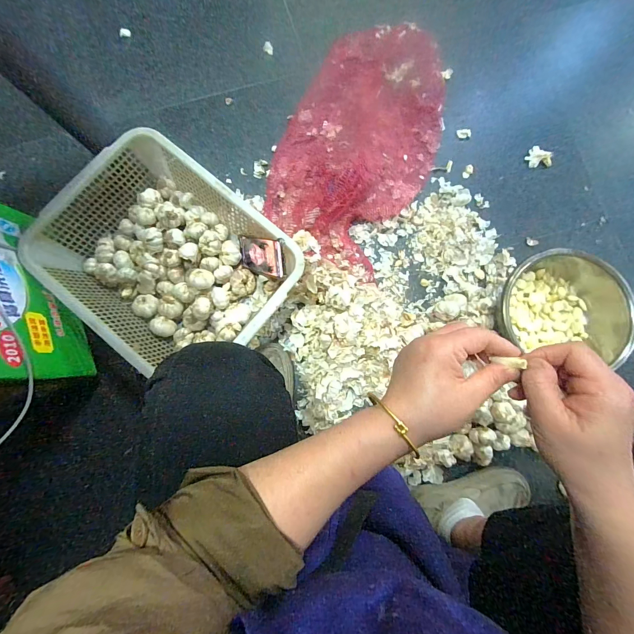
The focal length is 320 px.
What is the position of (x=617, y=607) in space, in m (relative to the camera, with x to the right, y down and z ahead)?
(0.217, 0.211, 0.232)

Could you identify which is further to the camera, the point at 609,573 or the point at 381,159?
the point at 381,159

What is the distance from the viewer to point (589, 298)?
73.6cm

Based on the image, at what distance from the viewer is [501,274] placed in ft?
2.447

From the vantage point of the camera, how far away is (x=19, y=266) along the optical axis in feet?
2.005

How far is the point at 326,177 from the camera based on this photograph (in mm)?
763

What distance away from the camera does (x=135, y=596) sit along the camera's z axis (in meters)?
0.173

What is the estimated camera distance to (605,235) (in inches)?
29.68

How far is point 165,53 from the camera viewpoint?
2.751 ft

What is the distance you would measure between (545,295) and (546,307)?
27 mm

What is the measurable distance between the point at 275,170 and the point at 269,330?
391mm

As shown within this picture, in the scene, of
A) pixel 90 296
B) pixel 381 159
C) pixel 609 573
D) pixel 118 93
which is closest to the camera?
pixel 609 573

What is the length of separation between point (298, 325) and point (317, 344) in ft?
0.202

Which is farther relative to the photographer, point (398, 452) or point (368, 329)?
point (368, 329)

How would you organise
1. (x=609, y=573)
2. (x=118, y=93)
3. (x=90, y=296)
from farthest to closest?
(x=118, y=93) > (x=90, y=296) > (x=609, y=573)

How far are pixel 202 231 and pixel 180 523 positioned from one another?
0.605 m

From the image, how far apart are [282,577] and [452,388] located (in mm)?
188

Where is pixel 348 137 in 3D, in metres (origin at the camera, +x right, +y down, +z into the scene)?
(0.077, -0.434, 0.777)

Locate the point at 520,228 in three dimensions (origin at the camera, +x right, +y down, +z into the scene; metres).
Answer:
(0.489, -0.212, 0.769)

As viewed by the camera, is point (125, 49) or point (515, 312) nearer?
point (515, 312)

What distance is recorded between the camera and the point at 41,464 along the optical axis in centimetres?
56.1

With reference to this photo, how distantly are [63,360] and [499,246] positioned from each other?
969 mm

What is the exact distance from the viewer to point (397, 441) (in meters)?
0.258
